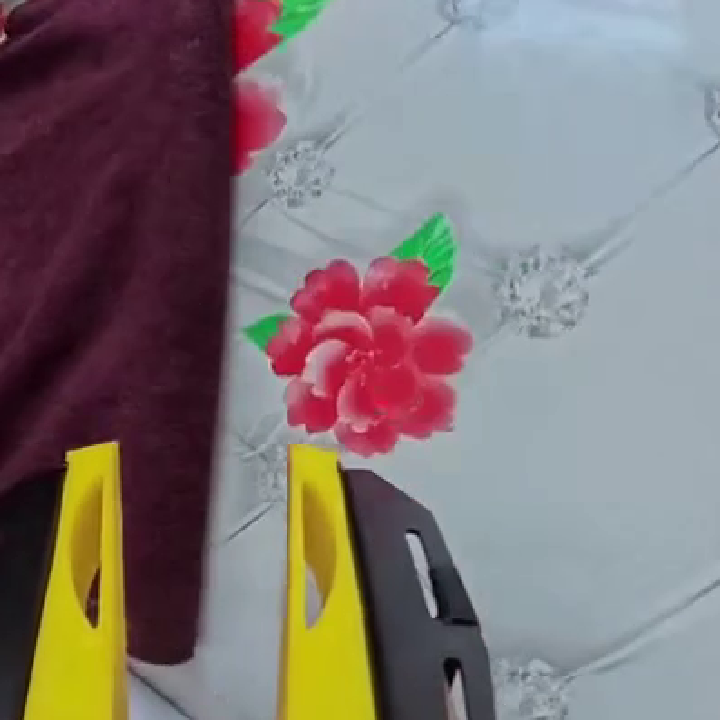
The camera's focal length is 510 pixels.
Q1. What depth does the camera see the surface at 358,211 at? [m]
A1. 0.200 m.

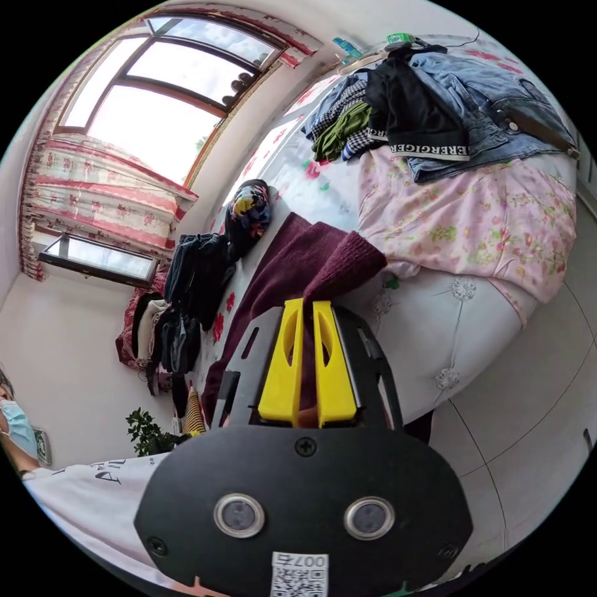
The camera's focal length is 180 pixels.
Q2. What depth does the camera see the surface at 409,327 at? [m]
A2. 0.206 m.

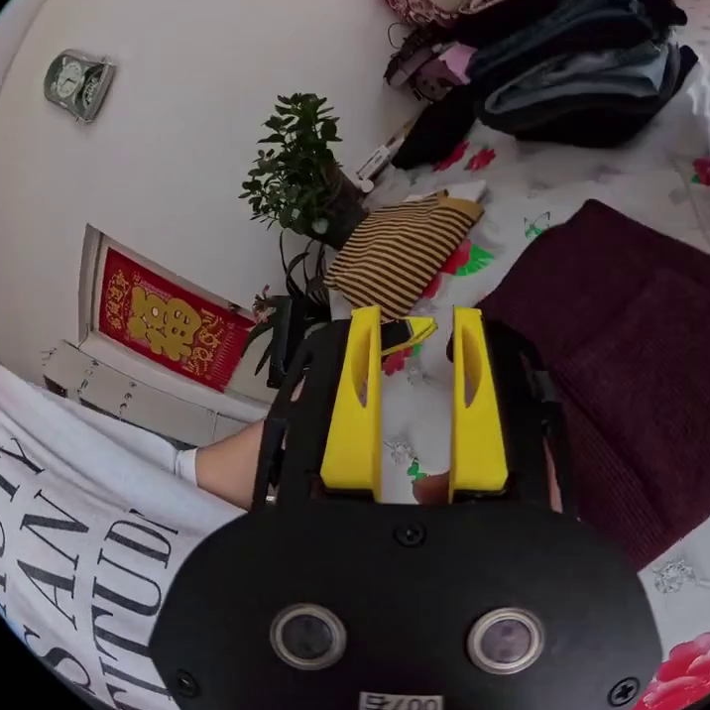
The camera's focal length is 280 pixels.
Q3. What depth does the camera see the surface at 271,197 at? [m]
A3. 0.659 m.

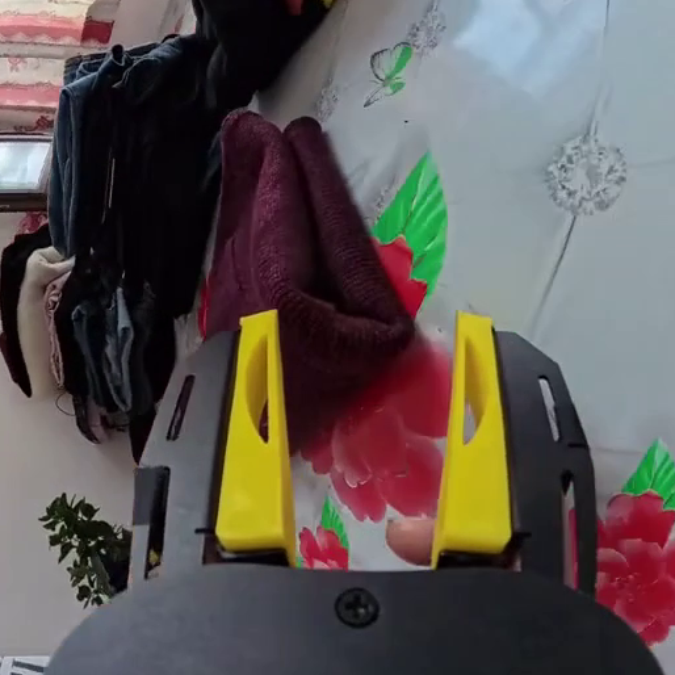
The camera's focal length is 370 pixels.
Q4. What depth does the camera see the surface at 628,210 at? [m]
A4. 0.099 m.

